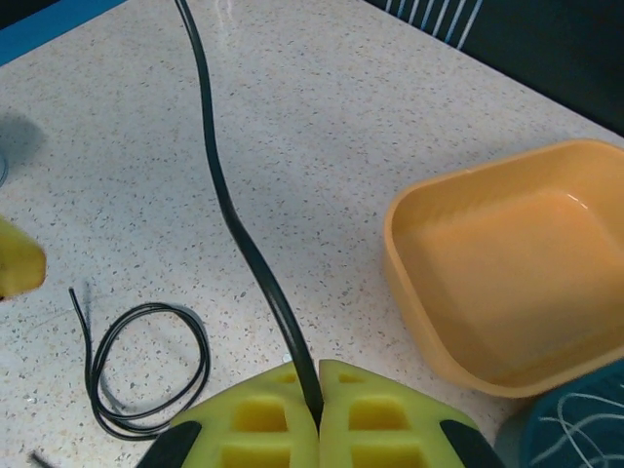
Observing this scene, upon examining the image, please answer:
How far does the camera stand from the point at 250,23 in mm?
479

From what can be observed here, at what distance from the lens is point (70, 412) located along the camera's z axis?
270 millimetres

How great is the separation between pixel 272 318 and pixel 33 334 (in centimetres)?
18.6

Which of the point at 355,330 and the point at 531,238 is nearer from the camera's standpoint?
the point at 355,330

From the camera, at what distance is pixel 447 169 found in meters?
0.388

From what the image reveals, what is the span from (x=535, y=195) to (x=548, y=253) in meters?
0.059

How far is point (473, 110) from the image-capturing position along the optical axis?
1.406 feet

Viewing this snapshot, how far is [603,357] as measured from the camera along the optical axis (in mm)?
241

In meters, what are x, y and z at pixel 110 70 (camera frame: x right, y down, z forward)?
(-0.231, -0.190, 0.430)

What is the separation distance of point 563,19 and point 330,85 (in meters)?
0.248

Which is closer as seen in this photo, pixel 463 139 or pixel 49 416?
pixel 49 416

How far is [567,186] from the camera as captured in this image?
36.4cm

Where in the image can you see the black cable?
(235, 215)

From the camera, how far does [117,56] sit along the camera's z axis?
0.441 m

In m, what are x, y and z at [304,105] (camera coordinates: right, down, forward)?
(-0.010, -0.145, 0.419)

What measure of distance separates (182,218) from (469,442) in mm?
327

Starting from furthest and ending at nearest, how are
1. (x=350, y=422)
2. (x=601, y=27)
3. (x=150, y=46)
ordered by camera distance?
(x=150, y=46) → (x=601, y=27) → (x=350, y=422)

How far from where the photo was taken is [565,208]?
36.7 cm
